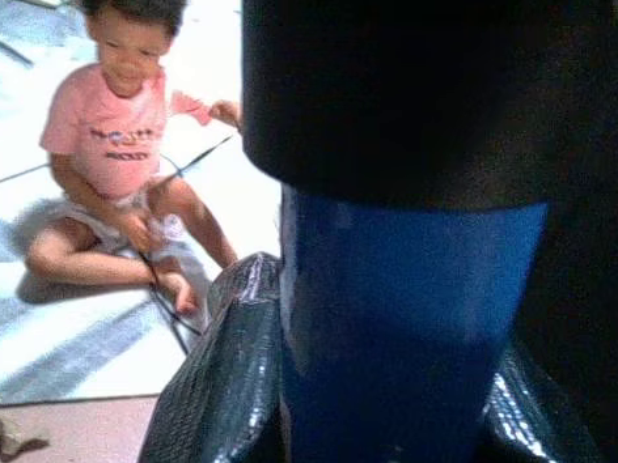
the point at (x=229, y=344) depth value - 64 millimetres
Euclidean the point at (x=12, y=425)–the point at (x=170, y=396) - 885 millimetres
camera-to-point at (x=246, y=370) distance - 61 millimetres
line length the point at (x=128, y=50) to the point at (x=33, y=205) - 477 millimetres
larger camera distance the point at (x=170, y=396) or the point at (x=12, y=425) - the point at (x=12, y=425)
